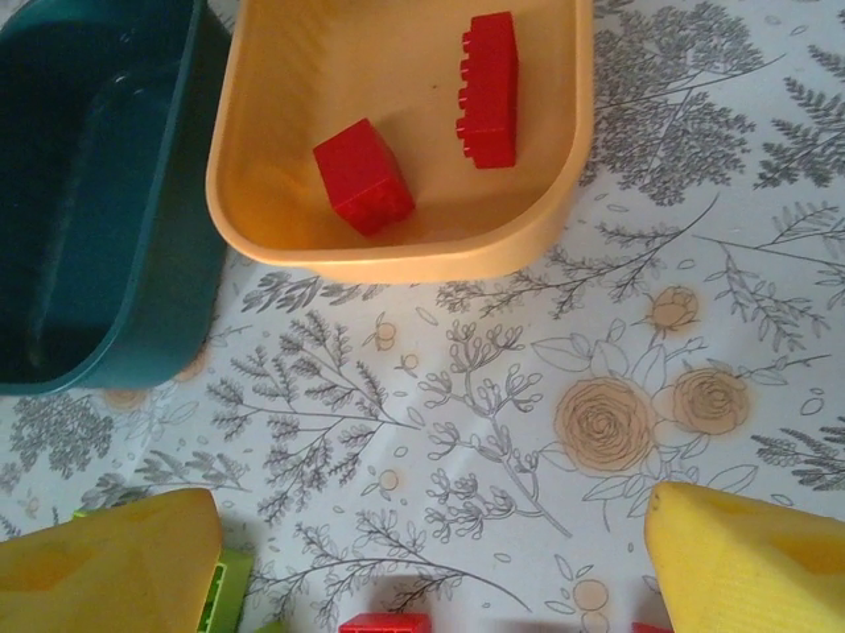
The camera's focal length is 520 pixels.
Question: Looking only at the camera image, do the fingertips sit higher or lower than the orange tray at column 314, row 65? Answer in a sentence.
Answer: In the camera image, the fingertips appear lower than the orange tray at column 314, row 65.

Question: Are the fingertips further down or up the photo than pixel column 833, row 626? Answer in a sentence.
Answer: The fingertips are further up in the photo.

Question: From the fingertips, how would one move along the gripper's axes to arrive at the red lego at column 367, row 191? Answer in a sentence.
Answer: Travel 2.7 centimeters to the left, 2.3 centimeters up and 16.9 centimeters forward.

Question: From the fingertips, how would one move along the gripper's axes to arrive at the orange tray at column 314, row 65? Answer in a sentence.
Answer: Travel 6.4 centimeters to the left, 7.8 centimeters up and 26.1 centimeters forward.

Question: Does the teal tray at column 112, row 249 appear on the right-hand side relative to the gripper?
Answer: Nope.

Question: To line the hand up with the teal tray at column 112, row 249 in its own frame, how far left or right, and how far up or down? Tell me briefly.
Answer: Shift 19.7 centimeters to the left and 2.7 centimeters down.

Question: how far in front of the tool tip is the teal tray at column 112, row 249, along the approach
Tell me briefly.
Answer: That'd be 24.2 centimeters.

